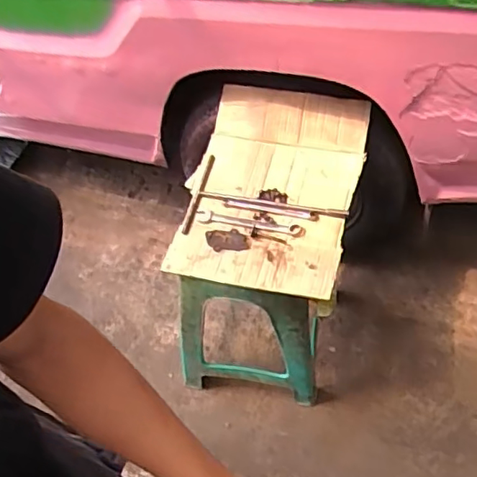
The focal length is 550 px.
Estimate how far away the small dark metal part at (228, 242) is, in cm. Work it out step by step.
Opposite edges: (206, 241), (248, 239)
Physical span across the line of sight ≈ 7.9 cm
Apparent span = √((248 − 206)² + (241 − 239)²) = 42 px
Distance from the camera = focal length × physical span ÷ apparent span = 550 × 7.9 ÷ 42 = 103.5 cm
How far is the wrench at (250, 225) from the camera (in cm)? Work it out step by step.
Opposite edges: (198, 214), (305, 230)
Physical span across the line of sight ≈ 20.6 cm
Apparent span = √((305 − 198)² + (230 − 214)²) = 108 px
Distance from the camera = focal length × physical span ÷ apparent span = 550 × 20.6 ÷ 108 = 104.9 cm
